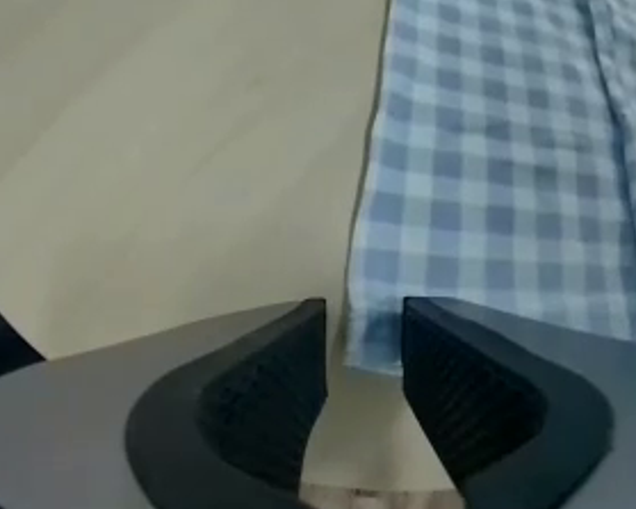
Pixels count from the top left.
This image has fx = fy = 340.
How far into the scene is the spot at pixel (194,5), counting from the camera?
12.5cm
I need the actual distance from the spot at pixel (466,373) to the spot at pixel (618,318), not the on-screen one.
10.0cm
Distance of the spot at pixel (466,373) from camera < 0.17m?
Yes
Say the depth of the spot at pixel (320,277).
11.9cm
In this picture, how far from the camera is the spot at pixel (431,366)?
9.5cm
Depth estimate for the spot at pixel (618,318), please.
12.2cm
